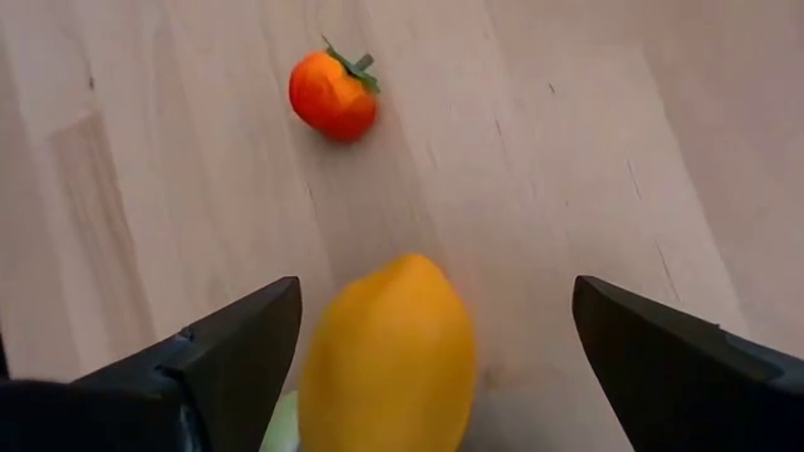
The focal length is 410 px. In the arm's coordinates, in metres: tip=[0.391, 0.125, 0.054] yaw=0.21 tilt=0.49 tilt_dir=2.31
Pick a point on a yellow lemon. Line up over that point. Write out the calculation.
Yellow lemon: pixel (387, 358)
Going straight down, the gripper lands at: (454, 287)
Offset right in the image ≈ -0.016 m
Offset up in the image ≈ -0.019 m
Image right, in the arm's axes = (cos(yaw), sin(yaw)) = (cos(0.21), sin(0.21)) = (0.978, 0.208)
Image up, in the arm's axes = (-sin(yaw), cos(yaw)) = (-0.208, 0.978)
Move = offset right × image right + offset up × image up = -0.016 × (0.978, 0.208) + (-0.019) × (-0.208, 0.978) = (-0.012, -0.022) m
Target = tip + move = (0.391, 0.125) + (-0.012, -0.022) = (0.379, 0.103) m
Length of the move = √((-0.012)² + (-0.022)²) = 0.025 m
Lined up already (within 0.02 m)? 0.025 ≥ 0.02, so no
